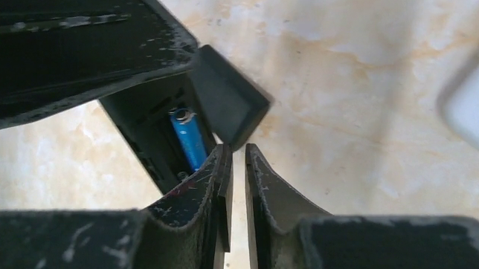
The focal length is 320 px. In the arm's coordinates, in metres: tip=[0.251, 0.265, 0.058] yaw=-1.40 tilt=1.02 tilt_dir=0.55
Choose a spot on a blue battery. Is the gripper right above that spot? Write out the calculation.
Blue battery: pixel (183, 117)
Where the gripper would land: (278, 144)
Gap right in the image: about -0.021 m
Gap up in the image: about 0.016 m
Image right, in the arm's axes = (cos(yaw), sin(yaw)) = (cos(-1.40), sin(-1.40)) = (0.170, -0.985)
Image up, in the arm's axes = (-sin(yaw), cos(yaw)) = (0.985, 0.170)
Move = gap right * image right + gap up * image up = -0.021 * (0.170, -0.985) + 0.016 * (0.985, 0.170) = (0.012, 0.023) m
Goal = tip + move = (0.251, 0.265) + (0.012, 0.023) = (0.263, 0.288) m
Length of the move = sqrt(0.012^2 + 0.023^2) = 0.026 m
Lined up (within 0.02 m)? 0.026 >= 0.02, so no
